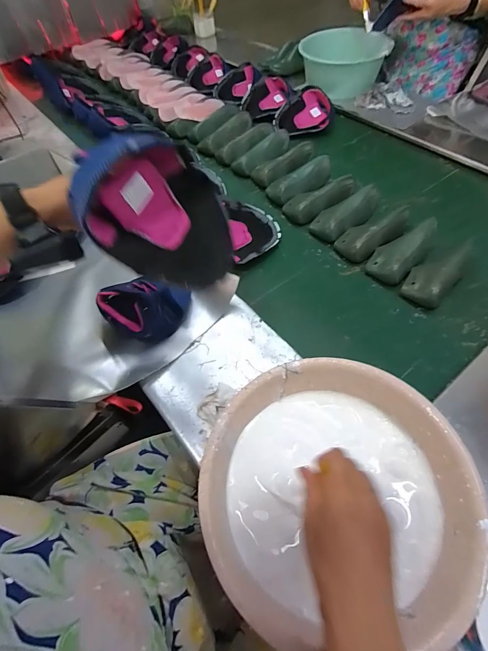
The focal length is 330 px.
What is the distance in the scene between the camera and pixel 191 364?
0.603 metres

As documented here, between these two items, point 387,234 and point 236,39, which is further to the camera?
point 236,39

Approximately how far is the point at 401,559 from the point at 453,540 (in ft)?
0.199

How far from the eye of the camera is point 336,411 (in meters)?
0.471

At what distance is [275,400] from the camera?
18.85 inches

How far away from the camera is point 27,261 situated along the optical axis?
13.75 inches

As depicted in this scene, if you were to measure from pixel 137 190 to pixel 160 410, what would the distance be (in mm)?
354

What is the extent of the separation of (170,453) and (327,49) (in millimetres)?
1449

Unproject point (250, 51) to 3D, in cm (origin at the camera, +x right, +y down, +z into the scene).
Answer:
(3.4, -138.3, 165.5)

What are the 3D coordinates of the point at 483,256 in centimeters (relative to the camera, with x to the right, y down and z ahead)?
(55.6, -16.0, 76.1)

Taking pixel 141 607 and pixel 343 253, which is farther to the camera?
pixel 343 253

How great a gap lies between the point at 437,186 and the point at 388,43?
62.4cm

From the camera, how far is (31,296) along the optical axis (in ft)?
2.322

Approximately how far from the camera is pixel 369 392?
464mm

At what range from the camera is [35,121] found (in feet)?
4.057

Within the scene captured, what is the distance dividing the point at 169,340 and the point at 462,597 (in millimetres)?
526

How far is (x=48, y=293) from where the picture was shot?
0.712 meters

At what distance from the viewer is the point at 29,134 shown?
3.818 feet

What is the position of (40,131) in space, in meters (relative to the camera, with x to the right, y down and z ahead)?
(-0.739, -0.704, 1.193)

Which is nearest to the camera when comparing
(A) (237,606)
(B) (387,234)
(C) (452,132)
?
(A) (237,606)

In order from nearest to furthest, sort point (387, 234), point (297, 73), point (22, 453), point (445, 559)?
point (445, 559)
point (22, 453)
point (387, 234)
point (297, 73)

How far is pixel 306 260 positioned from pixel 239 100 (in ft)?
2.732

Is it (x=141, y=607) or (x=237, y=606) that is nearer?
(x=141, y=607)
